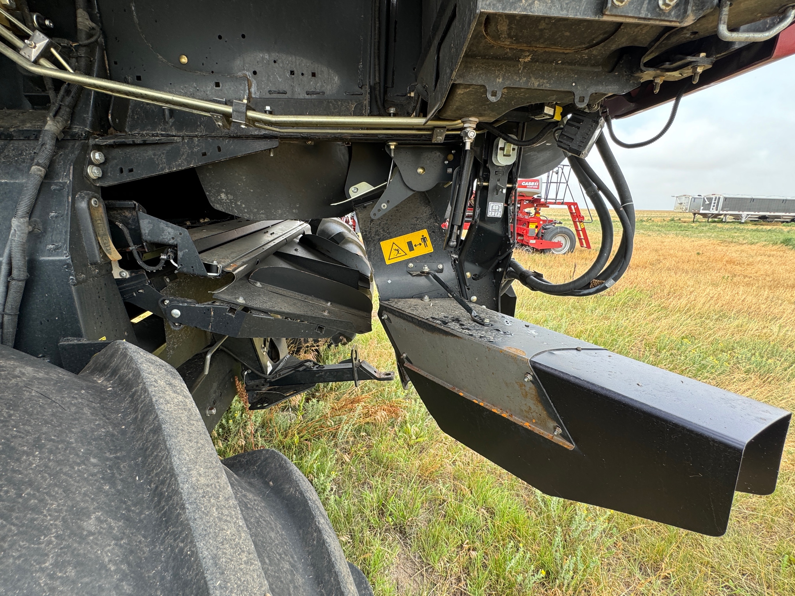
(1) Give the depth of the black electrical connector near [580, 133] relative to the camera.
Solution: Maybe 1.31 m.
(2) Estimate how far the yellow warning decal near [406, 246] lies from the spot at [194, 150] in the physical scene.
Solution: approx 0.65 m
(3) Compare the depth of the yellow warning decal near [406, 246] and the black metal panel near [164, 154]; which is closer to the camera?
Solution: The black metal panel is nearer the lens.
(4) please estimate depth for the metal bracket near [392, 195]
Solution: About 1.50 m from the camera.
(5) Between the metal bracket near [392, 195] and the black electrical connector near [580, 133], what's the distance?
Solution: Around 0.53 m.
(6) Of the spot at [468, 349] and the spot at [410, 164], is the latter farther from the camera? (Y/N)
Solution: Y
